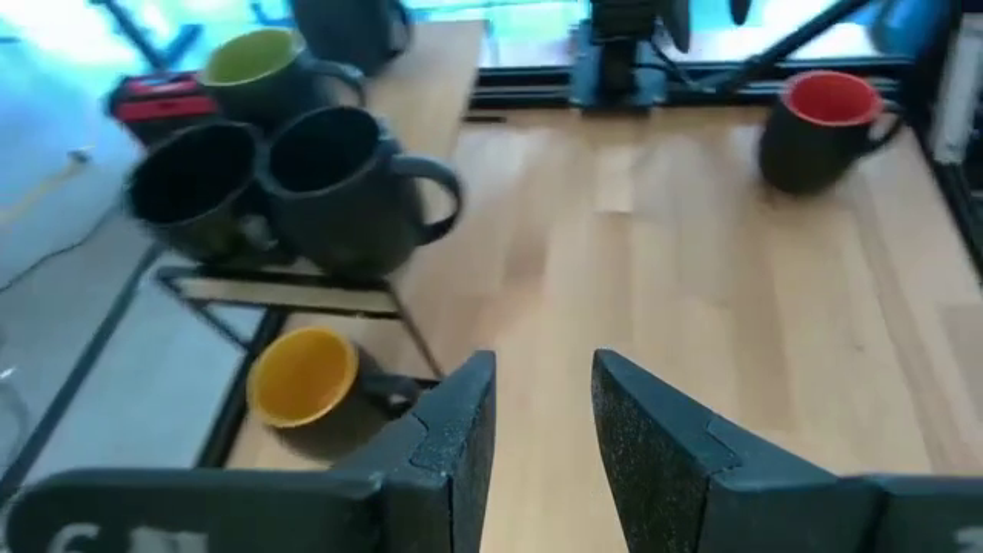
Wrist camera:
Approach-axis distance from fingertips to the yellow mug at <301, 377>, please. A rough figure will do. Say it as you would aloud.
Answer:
twenty-nine centimetres
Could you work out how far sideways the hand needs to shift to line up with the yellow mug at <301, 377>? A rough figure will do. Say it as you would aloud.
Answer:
left eighteen centimetres
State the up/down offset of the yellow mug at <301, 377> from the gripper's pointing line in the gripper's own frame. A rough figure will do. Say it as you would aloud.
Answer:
down seventeen centimetres
